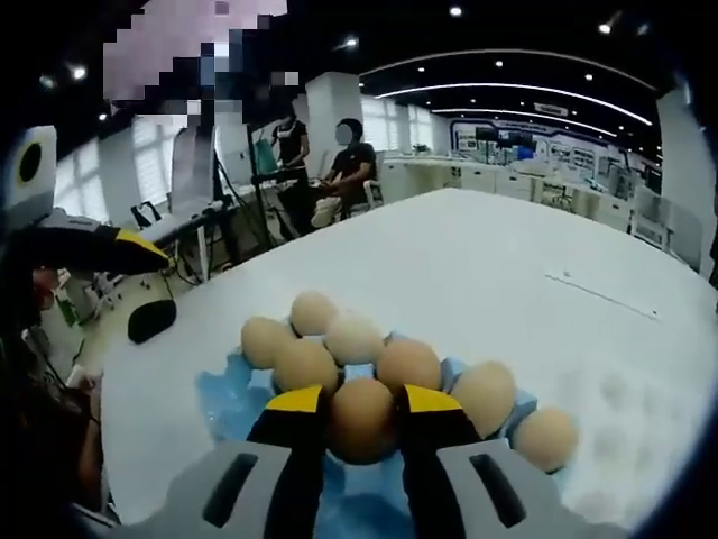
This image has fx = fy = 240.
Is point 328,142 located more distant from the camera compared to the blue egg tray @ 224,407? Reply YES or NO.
YES
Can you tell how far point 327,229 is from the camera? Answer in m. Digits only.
0.528
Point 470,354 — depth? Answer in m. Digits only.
0.187
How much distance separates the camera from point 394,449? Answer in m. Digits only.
0.098
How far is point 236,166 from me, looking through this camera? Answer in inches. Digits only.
133.7
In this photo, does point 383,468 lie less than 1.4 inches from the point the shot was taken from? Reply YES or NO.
NO
